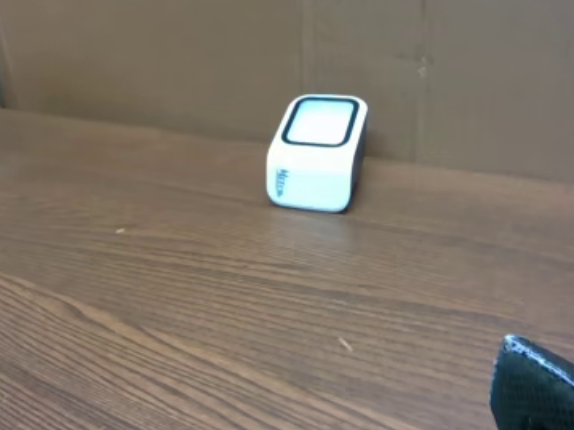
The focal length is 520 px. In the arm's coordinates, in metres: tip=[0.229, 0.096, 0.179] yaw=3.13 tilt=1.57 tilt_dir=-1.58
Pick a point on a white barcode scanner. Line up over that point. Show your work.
White barcode scanner: pixel (315, 154)
Going straight down, the gripper lands: below the picture
Gap right in the picture ≈ 0.065 m
Gap up in the picture ≈ 0.412 m
Picture right, in the arm's axes = (cos(yaw), sin(yaw)) = (cos(3.13), sin(3.13)) = (-1.000, 0.012)
Picture up, in the arm's axes = (-sin(yaw), cos(yaw)) = (-0.012, -1.000)
Move = gap right × picture right + gap up × picture up = 0.065 × (-1.000, 0.012) + 0.412 × (-0.012, -1.000) = (-0.070, -0.411) m
Goal = tip + move = (0.229, 0.096) + (-0.070, -0.411) = (0.159, -0.315) m
Length of the move = √((-0.070)² + (-0.411)²) = 0.417 m
Already lined up (within 0.02 m)? 0.417 ≥ 0.02, so no
